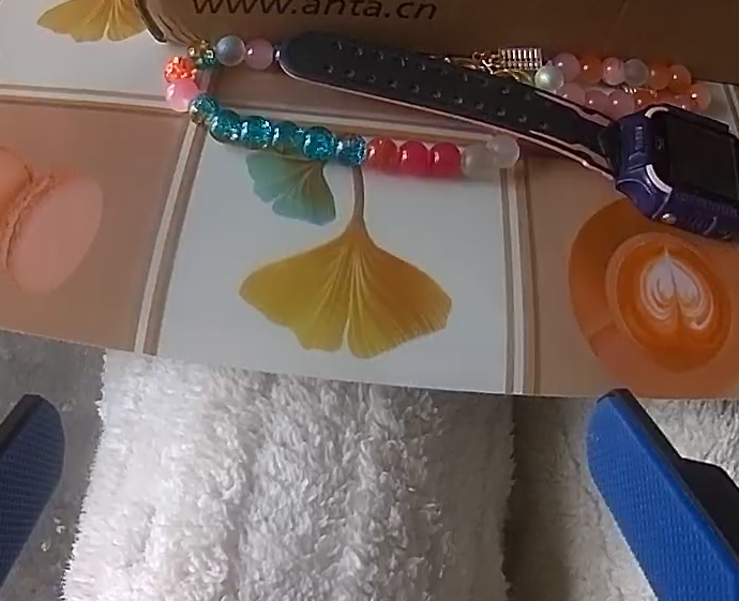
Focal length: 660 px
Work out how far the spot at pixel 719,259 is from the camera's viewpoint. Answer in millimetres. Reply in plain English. Around 188mm.
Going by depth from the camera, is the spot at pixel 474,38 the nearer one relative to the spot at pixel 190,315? no
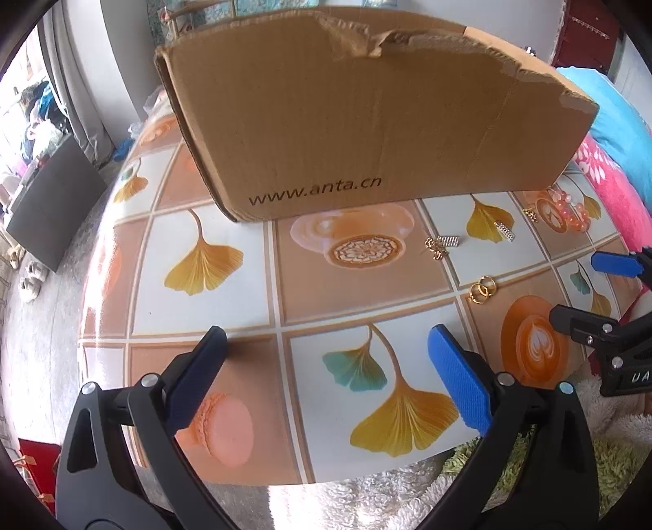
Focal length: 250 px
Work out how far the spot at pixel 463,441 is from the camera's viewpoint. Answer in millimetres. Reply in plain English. Around 85mm.
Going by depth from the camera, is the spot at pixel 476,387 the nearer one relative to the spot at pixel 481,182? yes
